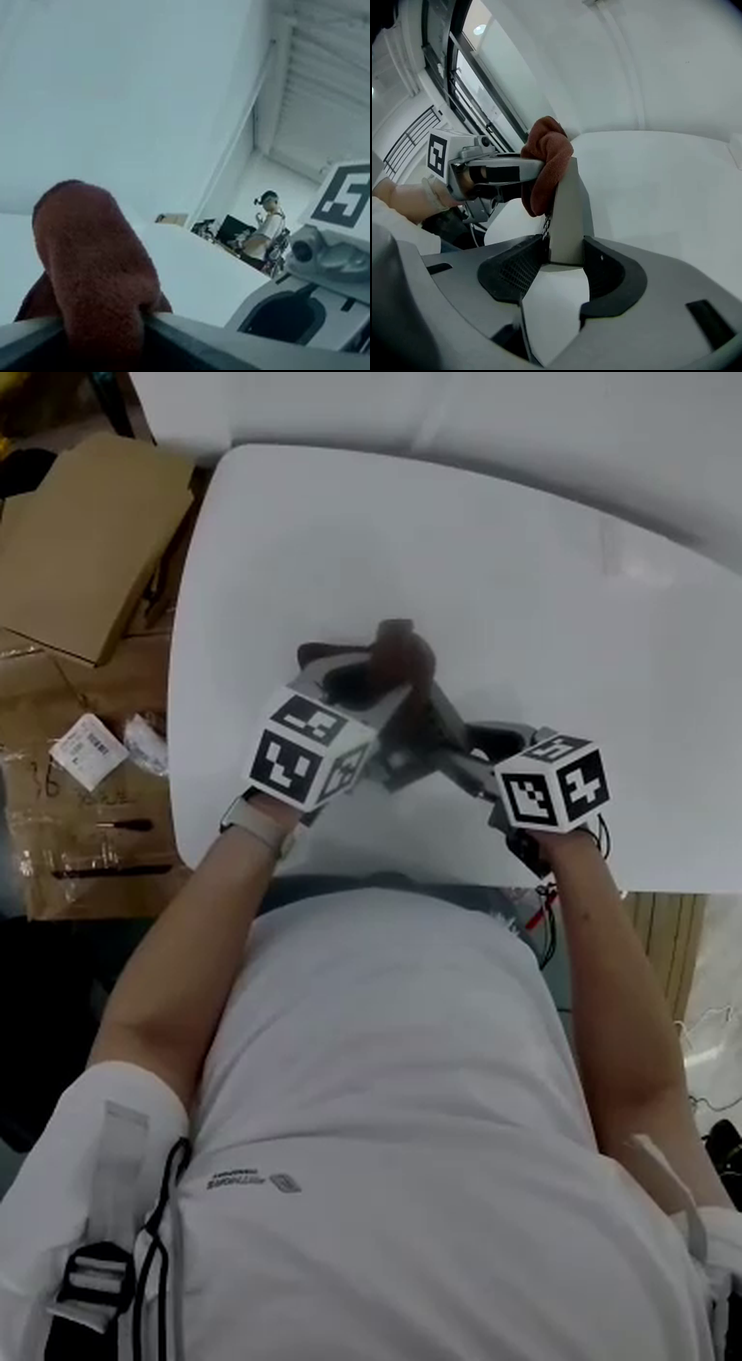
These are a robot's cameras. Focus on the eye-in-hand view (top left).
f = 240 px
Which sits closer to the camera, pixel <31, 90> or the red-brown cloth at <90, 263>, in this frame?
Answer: the red-brown cloth at <90, 263>
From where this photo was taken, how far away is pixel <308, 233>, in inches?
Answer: 8.0 in
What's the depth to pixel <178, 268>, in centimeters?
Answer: 57.8 cm
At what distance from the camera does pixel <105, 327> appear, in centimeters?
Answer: 7.0 cm
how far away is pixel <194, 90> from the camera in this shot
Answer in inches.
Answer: 40.1 in
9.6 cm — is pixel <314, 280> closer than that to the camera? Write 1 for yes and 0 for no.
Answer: 0
